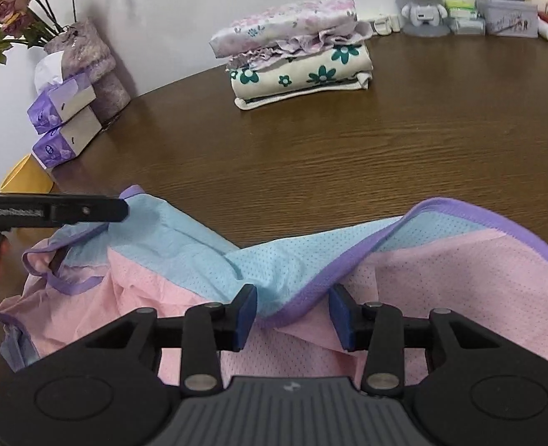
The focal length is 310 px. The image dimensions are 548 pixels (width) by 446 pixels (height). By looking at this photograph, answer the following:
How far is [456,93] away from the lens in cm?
26.0

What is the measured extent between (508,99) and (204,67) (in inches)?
22.28

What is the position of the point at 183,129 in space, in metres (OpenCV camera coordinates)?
(-0.125, -0.126, 0.399)

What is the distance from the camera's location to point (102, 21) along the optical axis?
520 millimetres

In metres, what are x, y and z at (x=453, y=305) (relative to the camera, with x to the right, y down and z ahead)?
(0.093, 0.044, 0.140)

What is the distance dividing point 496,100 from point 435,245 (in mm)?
200

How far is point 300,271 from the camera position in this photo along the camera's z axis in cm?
17.0

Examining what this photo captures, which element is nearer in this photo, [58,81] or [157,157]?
[157,157]

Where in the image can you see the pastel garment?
[439,266]

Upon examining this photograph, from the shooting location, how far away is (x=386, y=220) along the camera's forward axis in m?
0.190

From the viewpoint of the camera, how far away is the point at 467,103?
0.246m

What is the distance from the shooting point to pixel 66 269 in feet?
0.912

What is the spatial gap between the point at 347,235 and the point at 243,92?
245 mm

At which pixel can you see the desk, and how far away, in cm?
(418, 141), 23.3 cm

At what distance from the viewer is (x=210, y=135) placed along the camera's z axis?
357mm

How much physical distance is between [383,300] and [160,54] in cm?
66.3

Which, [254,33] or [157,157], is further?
[157,157]

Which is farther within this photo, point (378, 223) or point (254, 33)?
point (254, 33)

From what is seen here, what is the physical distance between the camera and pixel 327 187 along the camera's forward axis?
23.3 cm
